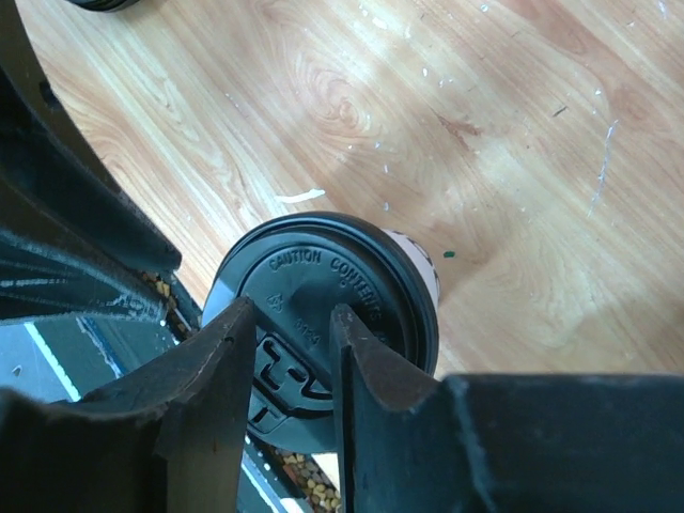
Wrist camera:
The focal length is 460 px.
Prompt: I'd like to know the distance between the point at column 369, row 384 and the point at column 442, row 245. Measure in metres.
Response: They're about 0.186m apart.

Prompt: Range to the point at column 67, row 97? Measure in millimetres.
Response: 339mm from the camera.

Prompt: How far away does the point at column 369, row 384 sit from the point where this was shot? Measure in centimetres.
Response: Depth: 8.0cm.

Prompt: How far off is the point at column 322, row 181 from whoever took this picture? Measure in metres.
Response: Its depth is about 0.276m.

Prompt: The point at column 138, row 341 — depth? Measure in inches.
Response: It's 13.5in away.

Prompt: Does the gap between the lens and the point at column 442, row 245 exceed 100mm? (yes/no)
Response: yes

